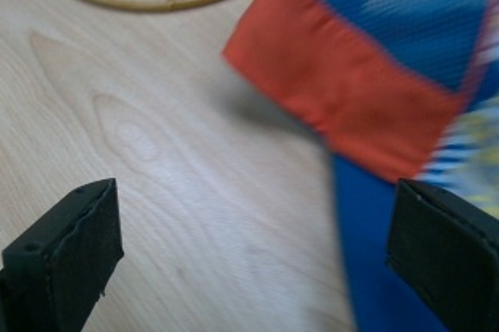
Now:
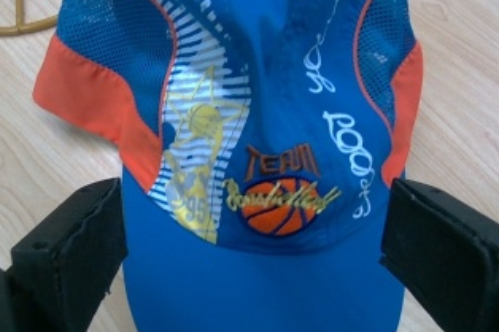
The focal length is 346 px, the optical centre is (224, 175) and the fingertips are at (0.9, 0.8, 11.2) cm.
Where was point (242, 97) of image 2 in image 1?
out of view
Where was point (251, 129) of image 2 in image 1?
out of view
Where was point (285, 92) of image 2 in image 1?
out of view
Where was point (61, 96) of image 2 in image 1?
[268, 52]
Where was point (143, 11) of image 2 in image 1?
out of view
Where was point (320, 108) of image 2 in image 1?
out of view
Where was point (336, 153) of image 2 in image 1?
out of view
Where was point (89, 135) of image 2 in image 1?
[274, 122]
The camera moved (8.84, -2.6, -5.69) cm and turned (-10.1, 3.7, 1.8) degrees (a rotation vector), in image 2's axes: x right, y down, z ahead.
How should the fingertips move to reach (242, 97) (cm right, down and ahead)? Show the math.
Same point in image 1: out of view, so can't triangulate
Depth by eye ≈ 13.5 cm
Right of the camera = (x − centre x) × depth ÷ focal length = (242 − 224) × 13.5 ÷ 346 = 0.7 cm
Down from the camera = (y − centre y) × depth ÷ focal length = (97 − 175) × 13.5 ÷ 346 = -3.0 cm
From the fingertips = (right, down, depth) − fingertips = (0.7, -3.0, 13.5) − (0.9, 0.8, 11.2) = (-0.2, -3.8, 2.3) cm
Is that point where the fingertips would close? no
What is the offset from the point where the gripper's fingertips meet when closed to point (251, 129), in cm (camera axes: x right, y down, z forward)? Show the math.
Same point in image 1: out of view, so can't triangulate
Depth by eye ≈ 13.6 cm
Right of the camera = (x − centre x) × depth ÷ focal length = (251 − 224) × 13.6 ÷ 346 = 1.1 cm
Down from the camera = (y − centre y) × depth ÷ focal length = (129 − 175) × 13.6 ÷ 346 = -1.8 cm
From the fingertips = (right, down, depth) − fingertips = (1.1, -1.8, 13.6) − (0.9, 0.8, 11.2) = (0.2, -2.6, 2.4) cm
Is that point where the fingertips would close? no
